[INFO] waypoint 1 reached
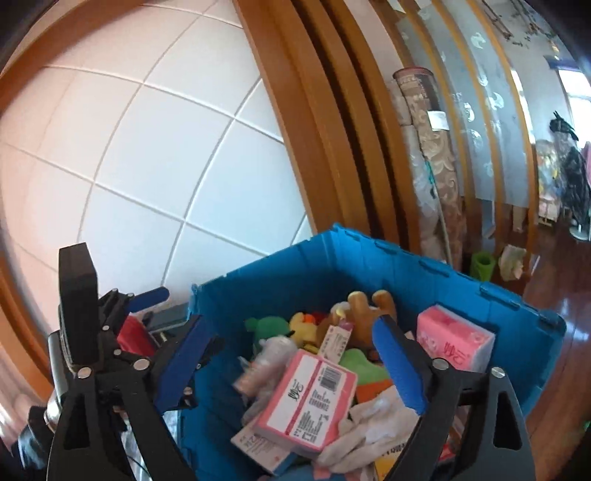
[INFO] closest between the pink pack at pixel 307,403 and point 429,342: pink pack at pixel 307,403
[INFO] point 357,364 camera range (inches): 12.0
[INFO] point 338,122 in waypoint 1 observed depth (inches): 26.6
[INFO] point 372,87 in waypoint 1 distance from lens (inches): 26.5
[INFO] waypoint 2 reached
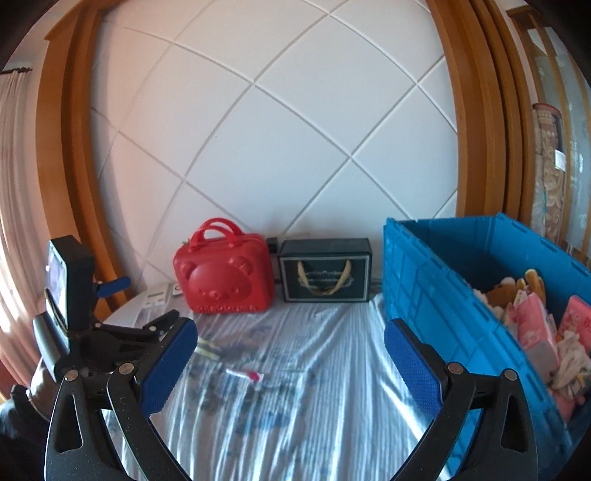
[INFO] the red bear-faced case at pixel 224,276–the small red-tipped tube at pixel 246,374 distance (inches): 10.7
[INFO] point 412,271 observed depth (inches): 13.5
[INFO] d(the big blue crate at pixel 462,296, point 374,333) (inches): 14.8
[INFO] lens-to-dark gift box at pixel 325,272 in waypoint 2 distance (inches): 25.8
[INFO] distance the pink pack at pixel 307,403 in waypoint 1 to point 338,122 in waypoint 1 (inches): 30.7
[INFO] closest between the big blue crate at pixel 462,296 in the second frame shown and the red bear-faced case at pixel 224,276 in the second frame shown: big blue crate
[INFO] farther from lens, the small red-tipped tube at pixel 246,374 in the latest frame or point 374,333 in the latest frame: point 374,333 in the latest frame
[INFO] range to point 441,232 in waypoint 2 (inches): 18.9
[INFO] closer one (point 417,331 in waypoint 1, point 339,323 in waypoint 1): point 417,331 in waypoint 1
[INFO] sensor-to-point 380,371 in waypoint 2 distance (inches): 17.3
